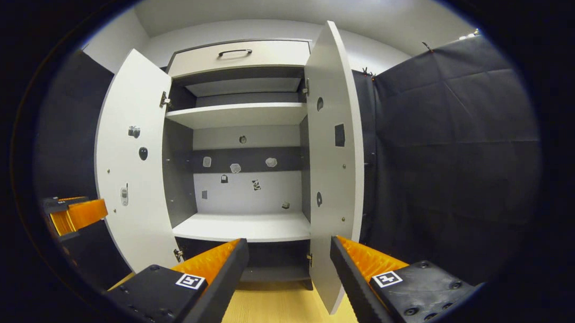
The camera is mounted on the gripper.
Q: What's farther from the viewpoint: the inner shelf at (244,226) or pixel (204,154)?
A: pixel (204,154)
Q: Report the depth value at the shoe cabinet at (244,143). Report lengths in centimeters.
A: 72.5 centimeters
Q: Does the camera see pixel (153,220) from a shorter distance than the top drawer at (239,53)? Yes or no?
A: yes
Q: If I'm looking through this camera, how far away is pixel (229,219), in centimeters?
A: 62.9 centimeters
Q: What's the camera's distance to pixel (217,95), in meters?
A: 0.718 meters
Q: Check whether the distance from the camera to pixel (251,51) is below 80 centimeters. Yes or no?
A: yes
